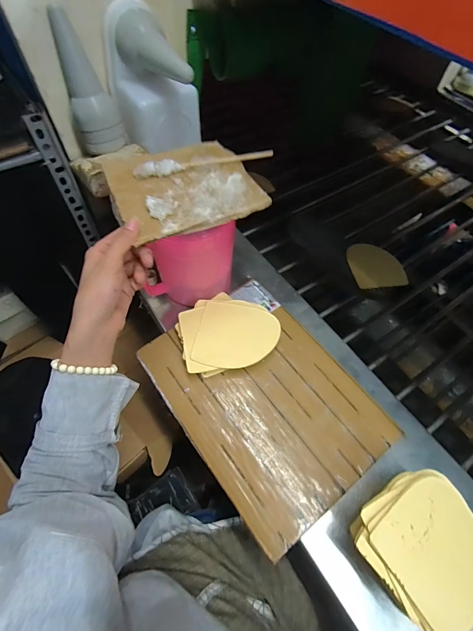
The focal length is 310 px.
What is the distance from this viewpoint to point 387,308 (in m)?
1.43

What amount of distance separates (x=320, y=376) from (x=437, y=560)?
23.5 cm

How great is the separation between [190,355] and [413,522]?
0.33 meters

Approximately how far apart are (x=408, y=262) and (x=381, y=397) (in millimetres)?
1088

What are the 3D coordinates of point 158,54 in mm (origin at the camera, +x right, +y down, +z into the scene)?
(-102, -340, 406)

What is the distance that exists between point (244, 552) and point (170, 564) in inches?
4.44

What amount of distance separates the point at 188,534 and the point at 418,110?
1349 mm

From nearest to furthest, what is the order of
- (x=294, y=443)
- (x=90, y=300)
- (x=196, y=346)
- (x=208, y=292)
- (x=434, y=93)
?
1. (x=90, y=300)
2. (x=294, y=443)
3. (x=196, y=346)
4. (x=208, y=292)
5. (x=434, y=93)

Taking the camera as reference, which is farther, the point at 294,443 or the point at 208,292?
the point at 208,292

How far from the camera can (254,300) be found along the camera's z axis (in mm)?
552

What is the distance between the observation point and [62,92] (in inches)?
18.19

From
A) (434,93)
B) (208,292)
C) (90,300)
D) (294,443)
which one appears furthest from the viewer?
(434,93)

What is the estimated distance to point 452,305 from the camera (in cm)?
126.1

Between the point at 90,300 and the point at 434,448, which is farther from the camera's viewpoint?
the point at 434,448

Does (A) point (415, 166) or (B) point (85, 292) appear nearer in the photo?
(B) point (85, 292)

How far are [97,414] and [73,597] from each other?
176 mm

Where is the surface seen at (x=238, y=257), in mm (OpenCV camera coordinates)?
(5, -117, 629)

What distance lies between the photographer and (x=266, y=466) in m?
0.41

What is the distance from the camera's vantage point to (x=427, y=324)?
4.395ft

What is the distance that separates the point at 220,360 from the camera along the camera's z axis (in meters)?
0.47

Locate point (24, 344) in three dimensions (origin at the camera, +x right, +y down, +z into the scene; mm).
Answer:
(-529, 72, 778)

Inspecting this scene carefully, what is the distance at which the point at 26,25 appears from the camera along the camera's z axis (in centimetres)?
39.5

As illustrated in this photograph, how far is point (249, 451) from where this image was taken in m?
0.43
